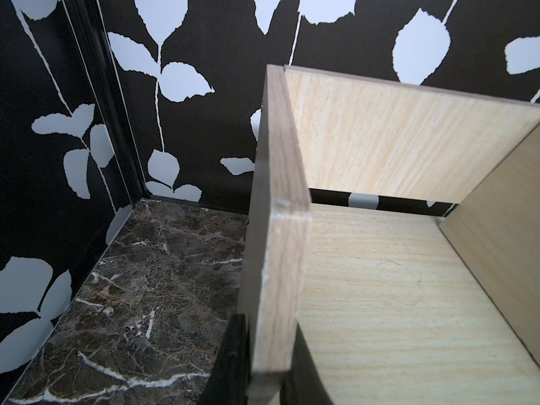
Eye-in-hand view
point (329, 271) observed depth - 18 cm
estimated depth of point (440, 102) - 15 cm
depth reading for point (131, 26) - 33 cm
